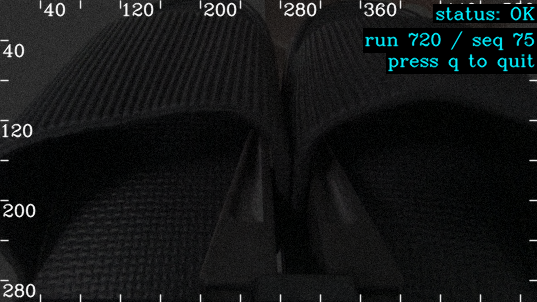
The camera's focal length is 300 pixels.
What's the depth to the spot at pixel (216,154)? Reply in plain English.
The estimated depth of the spot at pixel (216,154) from the camera is 14.9 centimetres.
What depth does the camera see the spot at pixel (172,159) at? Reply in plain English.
The spot at pixel (172,159) has a depth from the camera of 15.2 centimetres.
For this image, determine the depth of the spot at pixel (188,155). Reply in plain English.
From where the picture was taken, the spot at pixel (188,155) is about 15.3 centimetres away.
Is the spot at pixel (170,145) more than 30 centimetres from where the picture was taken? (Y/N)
N
